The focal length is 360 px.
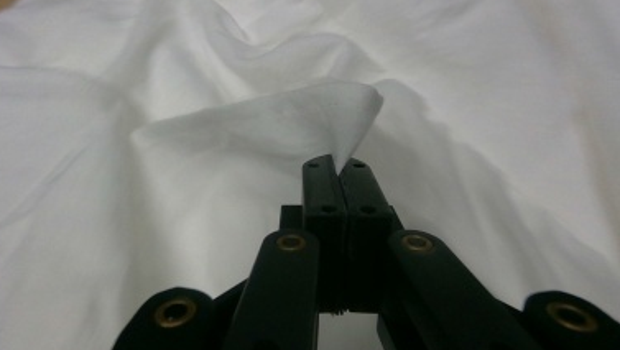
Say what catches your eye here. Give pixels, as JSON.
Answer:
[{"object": "cloth", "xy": [336, 122]}]

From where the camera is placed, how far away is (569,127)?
18.3cm

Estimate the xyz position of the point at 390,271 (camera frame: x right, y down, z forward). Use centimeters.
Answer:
(1.6, 2.0, 7.3)

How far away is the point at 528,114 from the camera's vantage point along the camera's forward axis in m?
0.187

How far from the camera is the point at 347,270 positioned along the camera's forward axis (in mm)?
81

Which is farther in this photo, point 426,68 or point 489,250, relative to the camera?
point 426,68

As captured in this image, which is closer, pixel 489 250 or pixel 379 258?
pixel 379 258

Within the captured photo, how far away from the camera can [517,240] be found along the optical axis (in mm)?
155

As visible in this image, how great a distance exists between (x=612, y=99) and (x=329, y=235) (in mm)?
199

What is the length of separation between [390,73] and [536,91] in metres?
0.078

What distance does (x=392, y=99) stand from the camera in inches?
7.61

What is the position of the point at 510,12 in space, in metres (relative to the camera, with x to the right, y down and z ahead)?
(0.125, -0.101, 0.224)

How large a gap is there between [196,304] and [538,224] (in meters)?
0.151

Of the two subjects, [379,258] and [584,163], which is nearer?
[379,258]

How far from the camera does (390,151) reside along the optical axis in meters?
0.169

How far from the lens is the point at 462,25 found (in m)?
0.219

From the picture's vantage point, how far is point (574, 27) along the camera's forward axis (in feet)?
0.715

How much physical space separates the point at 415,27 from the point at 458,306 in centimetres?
20.1
